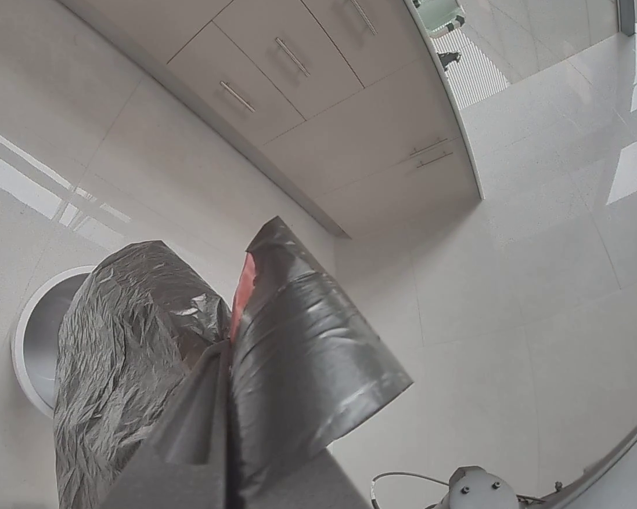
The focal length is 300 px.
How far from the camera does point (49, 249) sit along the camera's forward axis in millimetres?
458

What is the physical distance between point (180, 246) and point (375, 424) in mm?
1049

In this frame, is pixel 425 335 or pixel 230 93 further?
pixel 425 335

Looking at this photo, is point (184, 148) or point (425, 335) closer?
point (184, 148)

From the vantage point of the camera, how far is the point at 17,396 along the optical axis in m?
0.356

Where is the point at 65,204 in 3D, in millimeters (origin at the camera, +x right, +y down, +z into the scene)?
(-548, -90, 500)

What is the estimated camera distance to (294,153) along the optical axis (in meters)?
1.085

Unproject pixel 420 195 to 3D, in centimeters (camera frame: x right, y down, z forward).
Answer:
(45.7, -24.6, 133.9)

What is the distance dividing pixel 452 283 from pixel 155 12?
1.454 m

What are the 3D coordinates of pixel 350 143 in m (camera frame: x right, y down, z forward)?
(0.127, -0.392, 1.054)

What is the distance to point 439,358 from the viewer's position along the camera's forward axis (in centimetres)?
121.2

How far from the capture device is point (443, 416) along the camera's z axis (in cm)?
110.9

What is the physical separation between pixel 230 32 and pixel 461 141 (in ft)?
2.904

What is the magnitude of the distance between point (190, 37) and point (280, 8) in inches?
10.77

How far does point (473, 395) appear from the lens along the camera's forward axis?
1.085 meters

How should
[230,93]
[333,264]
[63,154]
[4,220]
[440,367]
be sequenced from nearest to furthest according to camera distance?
[4,220] < [63,154] < [230,93] < [440,367] < [333,264]

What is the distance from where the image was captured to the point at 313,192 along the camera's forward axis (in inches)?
51.05

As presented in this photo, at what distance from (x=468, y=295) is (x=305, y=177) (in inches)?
32.43

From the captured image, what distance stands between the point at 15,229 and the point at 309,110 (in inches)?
34.96

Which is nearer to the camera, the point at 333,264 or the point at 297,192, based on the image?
the point at 297,192

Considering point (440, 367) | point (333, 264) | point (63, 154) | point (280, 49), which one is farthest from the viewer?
point (333, 264)

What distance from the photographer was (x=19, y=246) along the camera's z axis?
1.315 feet

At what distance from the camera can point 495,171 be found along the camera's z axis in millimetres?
1353
